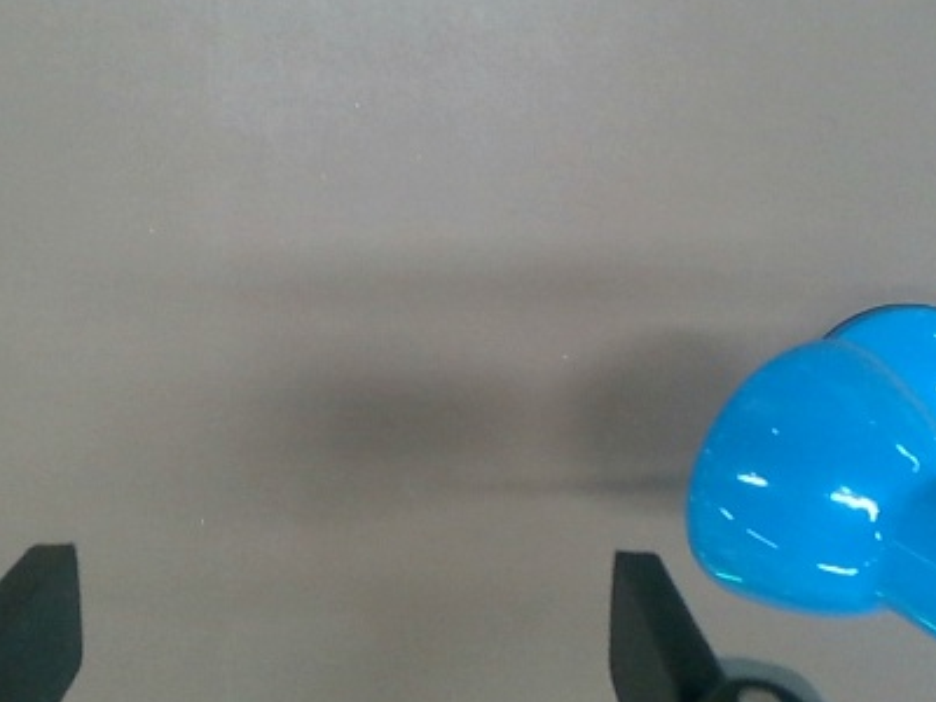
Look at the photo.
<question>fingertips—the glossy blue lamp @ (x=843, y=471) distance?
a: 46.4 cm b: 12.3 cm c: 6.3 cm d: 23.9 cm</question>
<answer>d</answer>
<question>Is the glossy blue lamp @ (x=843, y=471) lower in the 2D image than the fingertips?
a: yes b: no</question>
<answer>b</answer>
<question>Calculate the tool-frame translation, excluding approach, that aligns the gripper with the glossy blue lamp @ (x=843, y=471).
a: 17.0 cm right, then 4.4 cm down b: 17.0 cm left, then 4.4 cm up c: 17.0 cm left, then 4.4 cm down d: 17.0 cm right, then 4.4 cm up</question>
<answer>a</answer>
